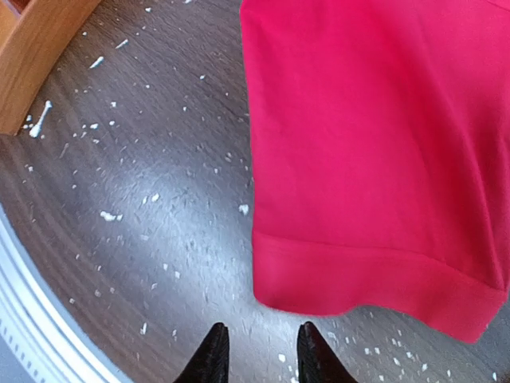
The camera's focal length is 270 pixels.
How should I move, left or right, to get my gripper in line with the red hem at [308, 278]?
Right
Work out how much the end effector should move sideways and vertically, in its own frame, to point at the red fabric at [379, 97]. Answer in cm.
6.2 centimeters to the right, 8.1 centimeters up
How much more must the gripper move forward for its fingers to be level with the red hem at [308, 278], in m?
0.039 meters
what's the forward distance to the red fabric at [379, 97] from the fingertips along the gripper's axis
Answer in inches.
2.9 inches
